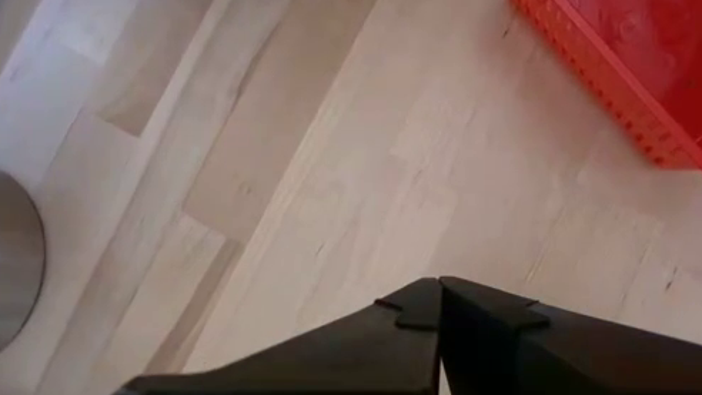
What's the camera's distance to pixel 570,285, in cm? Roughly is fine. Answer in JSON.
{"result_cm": 22}
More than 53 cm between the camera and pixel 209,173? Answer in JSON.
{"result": false}
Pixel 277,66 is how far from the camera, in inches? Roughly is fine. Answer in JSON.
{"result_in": 11}
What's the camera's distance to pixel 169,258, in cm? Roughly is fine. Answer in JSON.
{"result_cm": 27}
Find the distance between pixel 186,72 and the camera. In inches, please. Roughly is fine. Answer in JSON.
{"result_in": 11}
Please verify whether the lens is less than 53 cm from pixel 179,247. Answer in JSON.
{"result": true}
